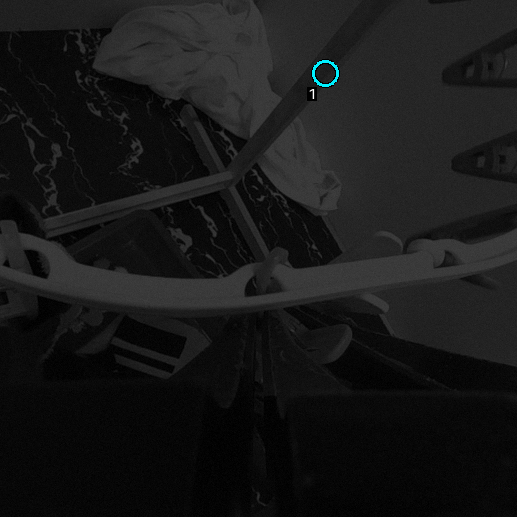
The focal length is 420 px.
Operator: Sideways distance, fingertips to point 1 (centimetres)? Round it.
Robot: The off-center distance of point 1 from the gripper centerline is 6 cm to the right.
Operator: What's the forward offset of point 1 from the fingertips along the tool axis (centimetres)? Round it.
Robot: To be level with point 1, the gripper must still advance 35 cm.
